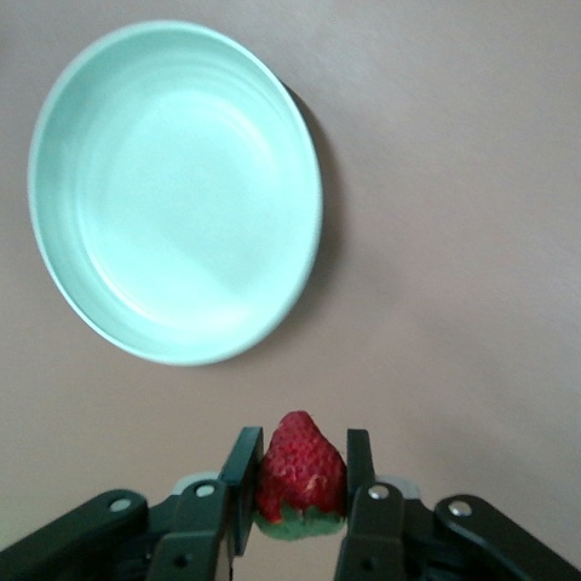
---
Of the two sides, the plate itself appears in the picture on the left.
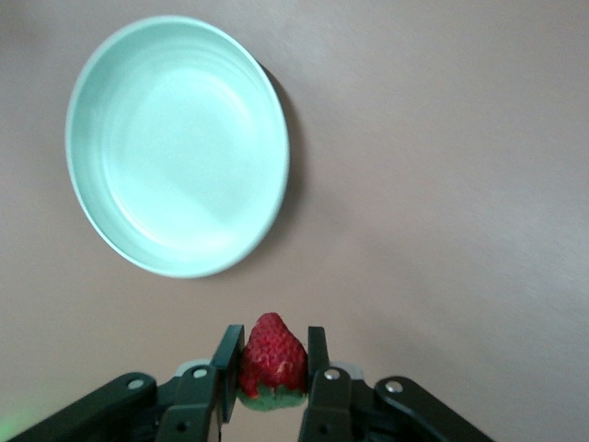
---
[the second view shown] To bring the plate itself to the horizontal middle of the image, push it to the right.
